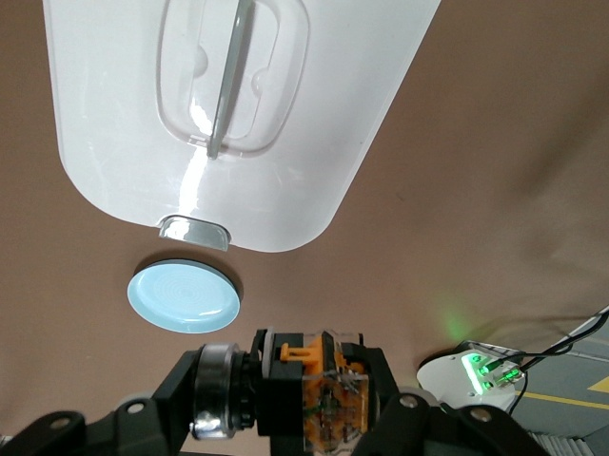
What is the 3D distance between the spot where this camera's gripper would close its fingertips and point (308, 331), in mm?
576

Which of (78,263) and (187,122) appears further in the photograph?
(78,263)

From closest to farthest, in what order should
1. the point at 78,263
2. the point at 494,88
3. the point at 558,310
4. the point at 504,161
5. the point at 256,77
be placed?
the point at 256,77
the point at 494,88
the point at 504,161
the point at 78,263
the point at 558,310

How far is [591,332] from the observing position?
0.724 metres

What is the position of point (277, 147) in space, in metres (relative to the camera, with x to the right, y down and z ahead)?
(-0.024, -0.066, 0.298)

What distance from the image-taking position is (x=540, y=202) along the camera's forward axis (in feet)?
1.752

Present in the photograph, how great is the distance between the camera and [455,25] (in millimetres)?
383

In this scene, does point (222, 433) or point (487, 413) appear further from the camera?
point (222, 433)

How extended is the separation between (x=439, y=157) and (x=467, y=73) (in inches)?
4.20

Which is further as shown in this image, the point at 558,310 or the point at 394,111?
the point at 558,310

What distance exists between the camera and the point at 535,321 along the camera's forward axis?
2.383 feet

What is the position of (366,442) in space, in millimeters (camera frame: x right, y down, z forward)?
(14, 50, 86)

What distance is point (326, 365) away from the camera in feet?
0.433

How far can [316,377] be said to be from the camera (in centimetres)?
12.8

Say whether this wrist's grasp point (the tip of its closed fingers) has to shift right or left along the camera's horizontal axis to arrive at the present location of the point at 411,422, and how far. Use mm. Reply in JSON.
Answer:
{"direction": "right", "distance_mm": 40}

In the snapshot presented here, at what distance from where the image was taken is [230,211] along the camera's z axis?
1.098 ft

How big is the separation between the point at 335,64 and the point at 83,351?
781mm

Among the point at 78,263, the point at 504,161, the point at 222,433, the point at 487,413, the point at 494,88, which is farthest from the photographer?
the point at 78,263

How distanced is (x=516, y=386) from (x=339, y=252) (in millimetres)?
563

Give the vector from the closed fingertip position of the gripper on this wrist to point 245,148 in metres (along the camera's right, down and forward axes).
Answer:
(-0.038, -0.125, 0.134)

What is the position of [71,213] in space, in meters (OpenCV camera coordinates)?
(-0.335, -0.023, 0.522)

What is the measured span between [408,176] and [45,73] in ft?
1.464

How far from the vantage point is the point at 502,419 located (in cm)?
9.9

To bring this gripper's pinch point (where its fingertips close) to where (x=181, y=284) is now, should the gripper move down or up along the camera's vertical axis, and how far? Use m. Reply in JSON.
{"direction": "down", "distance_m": 0.033}

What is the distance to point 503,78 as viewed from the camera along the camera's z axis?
0.421 m

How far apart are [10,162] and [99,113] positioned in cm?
29.6

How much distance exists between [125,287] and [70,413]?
573 millimetres
